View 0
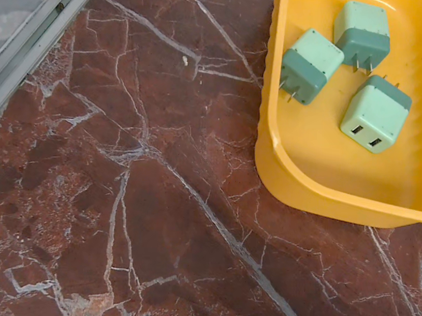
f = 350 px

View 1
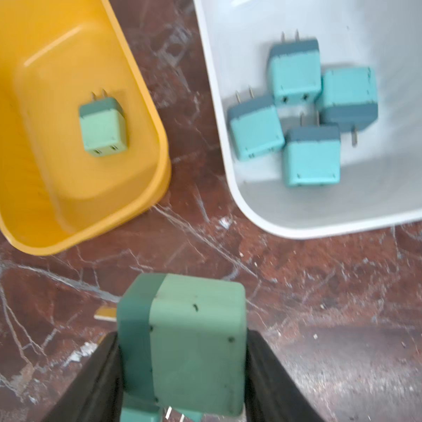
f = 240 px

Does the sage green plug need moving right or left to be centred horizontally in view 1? Right.
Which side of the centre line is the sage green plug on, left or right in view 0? Right.
